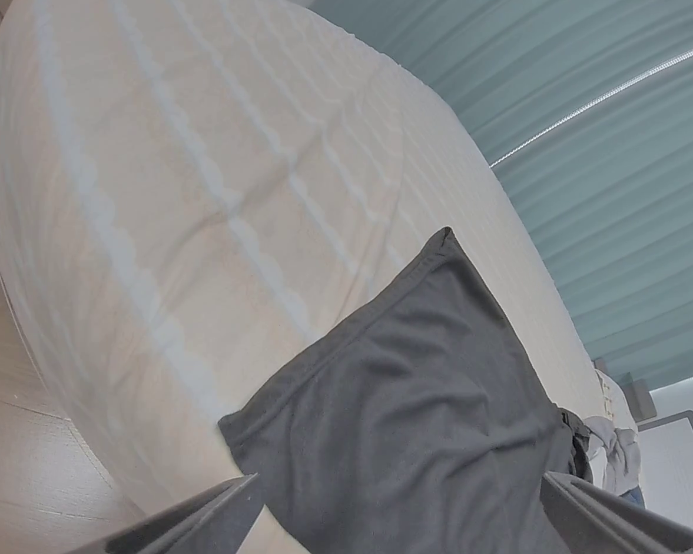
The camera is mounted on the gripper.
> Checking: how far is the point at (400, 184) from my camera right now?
39.7 centimetres
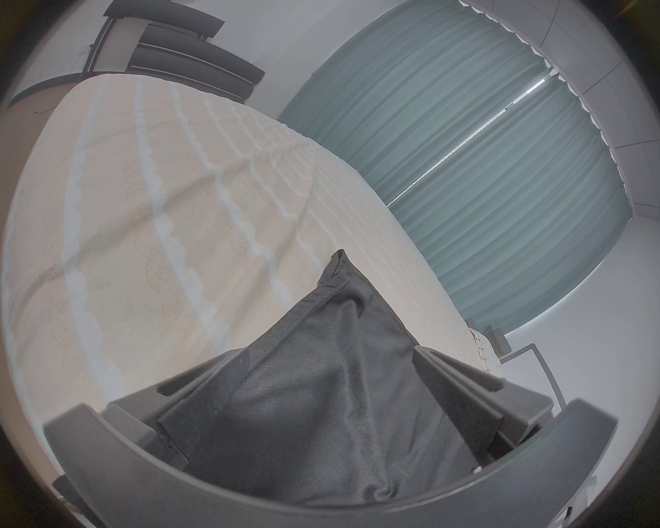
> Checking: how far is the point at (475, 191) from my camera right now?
115.3 centimetres
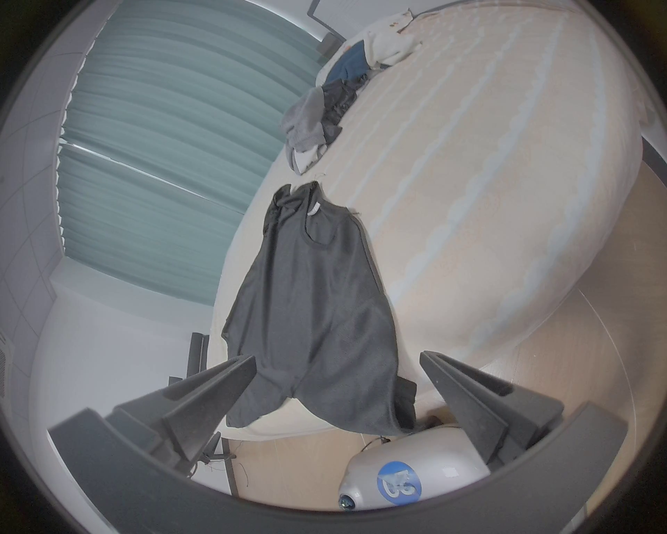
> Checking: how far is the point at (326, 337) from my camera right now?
19.4 centimetres
